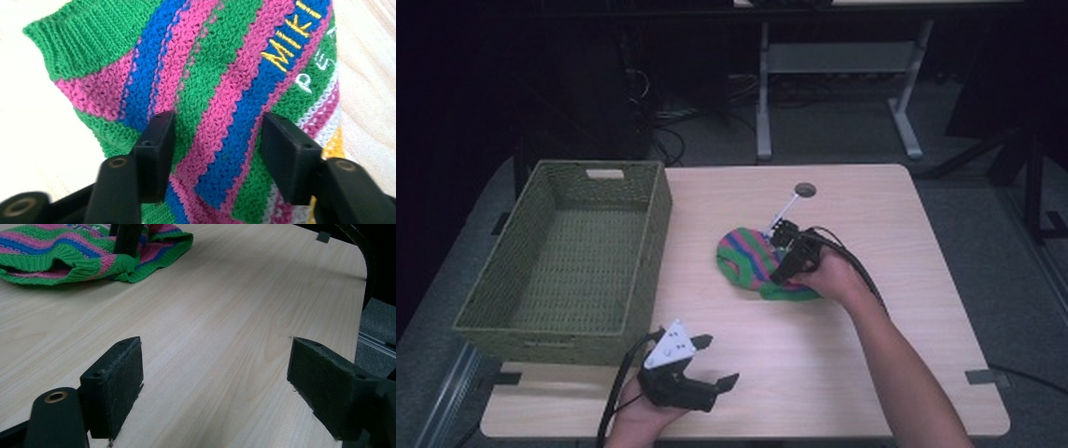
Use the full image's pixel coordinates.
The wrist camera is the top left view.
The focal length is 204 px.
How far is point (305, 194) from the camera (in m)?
0.070
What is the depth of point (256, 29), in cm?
9.5
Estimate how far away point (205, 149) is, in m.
0.093
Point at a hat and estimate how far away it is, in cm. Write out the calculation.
Location: (210, 70)
Edges: (75, 111), (340, 111)
Span in pixels = 340 - 75 = 265 px
Real span ≈ 12.5 cm
Distance = focal length · real span / span in pixels = 204 · 12.5 / 265 = 9.6 cm
